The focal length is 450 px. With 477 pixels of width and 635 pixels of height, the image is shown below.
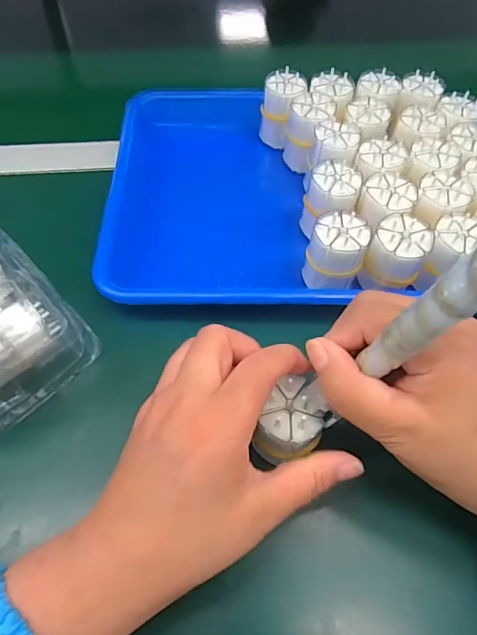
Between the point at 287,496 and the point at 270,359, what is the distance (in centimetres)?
6.6

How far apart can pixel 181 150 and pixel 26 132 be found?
1.069 metres

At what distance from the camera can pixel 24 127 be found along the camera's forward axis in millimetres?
1270

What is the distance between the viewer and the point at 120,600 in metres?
0.192

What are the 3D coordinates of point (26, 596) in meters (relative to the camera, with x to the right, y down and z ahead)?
(-0.090, 0.119, 0.190)

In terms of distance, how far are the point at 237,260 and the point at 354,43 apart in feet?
4.993

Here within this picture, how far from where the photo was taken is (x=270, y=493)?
209 millimetres

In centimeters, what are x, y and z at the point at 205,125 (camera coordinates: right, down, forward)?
(-3.4, -19.9, 46.3)

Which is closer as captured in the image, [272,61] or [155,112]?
[155,112]

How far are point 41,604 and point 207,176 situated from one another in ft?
1.167

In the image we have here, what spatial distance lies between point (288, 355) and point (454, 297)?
9.8 cm

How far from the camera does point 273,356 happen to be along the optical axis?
0.757 feet

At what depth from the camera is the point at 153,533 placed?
0.194 m

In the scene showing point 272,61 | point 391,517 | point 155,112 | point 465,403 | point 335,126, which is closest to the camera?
point 465,403

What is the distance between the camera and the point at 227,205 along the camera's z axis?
0.412 meters

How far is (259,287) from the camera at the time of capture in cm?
35.1

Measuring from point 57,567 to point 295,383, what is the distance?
14.4 centimetres

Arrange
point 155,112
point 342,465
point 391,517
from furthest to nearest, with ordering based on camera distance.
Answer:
point 155,112, point 391,517, point 342,465

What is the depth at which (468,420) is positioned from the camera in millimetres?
192

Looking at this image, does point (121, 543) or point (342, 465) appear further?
point (342, 465)

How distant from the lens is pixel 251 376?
217 millimetres

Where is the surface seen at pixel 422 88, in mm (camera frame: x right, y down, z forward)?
(163, -203, 397)

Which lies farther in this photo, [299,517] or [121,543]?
[299,517]
